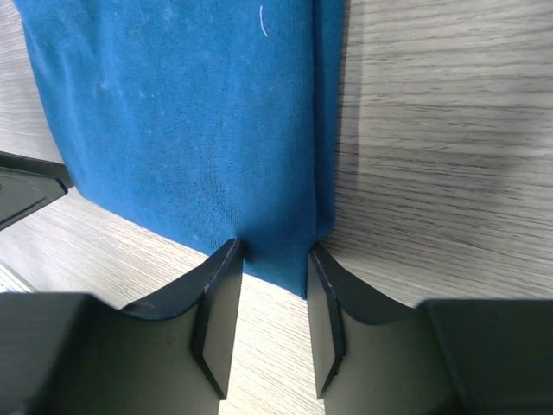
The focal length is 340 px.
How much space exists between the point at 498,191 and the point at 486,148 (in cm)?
1.4

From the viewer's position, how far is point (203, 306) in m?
0.078

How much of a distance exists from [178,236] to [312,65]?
12.3 centimetres

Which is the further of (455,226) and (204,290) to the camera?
(455,226)

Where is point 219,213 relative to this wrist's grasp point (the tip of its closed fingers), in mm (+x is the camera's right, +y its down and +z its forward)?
(-25, -15, 13)

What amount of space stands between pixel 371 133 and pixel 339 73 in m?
0.023

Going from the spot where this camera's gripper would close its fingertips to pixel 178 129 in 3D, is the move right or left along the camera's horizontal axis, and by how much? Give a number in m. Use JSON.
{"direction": "left", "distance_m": 0.045}

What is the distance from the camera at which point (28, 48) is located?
0.738 ft

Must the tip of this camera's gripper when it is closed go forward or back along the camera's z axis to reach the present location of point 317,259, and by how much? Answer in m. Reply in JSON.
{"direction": "back", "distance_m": 0.033}

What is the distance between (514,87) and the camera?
90 millimetres

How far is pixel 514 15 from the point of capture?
85 millimetres

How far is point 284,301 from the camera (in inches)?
7.05

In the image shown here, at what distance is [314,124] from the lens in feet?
0.403

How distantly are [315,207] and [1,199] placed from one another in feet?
0.702

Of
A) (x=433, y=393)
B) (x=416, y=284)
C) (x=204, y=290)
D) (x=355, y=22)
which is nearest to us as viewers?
(x=433, y=393)

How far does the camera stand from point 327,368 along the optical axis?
78mm

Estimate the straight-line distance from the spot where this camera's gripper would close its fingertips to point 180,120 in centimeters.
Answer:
7.4

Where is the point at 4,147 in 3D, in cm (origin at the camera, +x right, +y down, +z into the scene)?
(-30.0, -6.5, 36.8)

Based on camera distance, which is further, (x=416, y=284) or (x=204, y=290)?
(x=416, y=284)

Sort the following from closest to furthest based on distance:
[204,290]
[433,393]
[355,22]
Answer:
[433,393], [204,290], [355,22]

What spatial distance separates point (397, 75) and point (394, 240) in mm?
59

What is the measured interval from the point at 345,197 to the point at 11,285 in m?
0.745

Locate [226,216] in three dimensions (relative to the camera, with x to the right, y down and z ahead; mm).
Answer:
(-24, 4, 160)

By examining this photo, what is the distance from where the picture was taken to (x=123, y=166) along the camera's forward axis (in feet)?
0.669

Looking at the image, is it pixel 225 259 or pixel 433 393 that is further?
pixel 225 259

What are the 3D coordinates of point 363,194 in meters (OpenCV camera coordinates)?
(0.032, -0.005, 0.128)

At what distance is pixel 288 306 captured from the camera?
0.179 m
